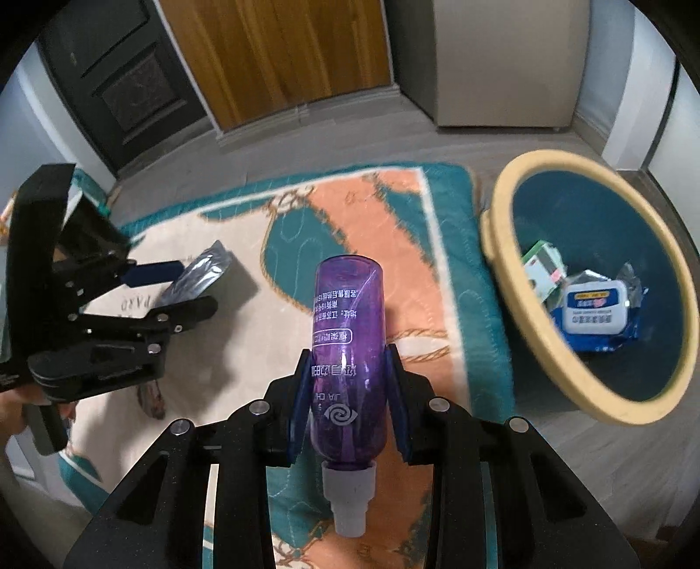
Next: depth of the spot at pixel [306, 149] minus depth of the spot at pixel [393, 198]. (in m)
about 0.47 m
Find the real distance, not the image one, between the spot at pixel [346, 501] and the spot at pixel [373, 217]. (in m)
about 0.19 m
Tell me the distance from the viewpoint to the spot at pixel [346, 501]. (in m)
about 0.08 m
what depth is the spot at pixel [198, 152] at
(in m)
about 0.87 m
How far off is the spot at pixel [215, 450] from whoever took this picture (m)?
about 0.06 m
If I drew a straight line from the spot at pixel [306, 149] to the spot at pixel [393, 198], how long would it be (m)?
about 0.59 m
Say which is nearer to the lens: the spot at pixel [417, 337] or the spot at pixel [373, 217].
the spot at pixel [417, 337]
